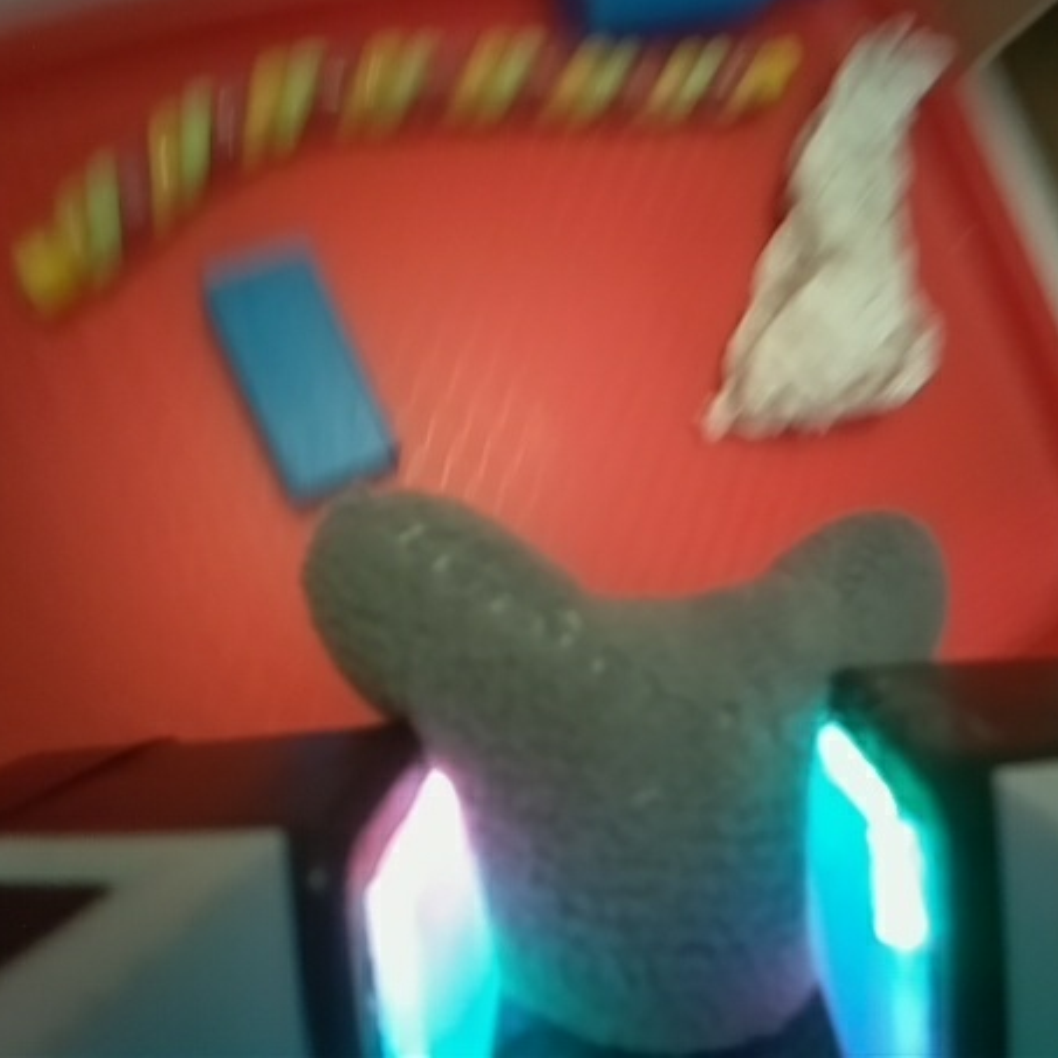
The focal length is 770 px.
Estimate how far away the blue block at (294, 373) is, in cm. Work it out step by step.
Real size ~ 2.8 cm
Endpoints: (243, 397), (354, 347)
Size in the image = sqrt((354 - 243)**2 + (397 - 347)**2) = 122 px
Depth = focal length * real size / size in the image = 770 * 2.8 / 122 = 17.7 cm
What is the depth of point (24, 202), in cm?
17.2
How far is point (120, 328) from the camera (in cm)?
17.7
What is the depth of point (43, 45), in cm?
16.9
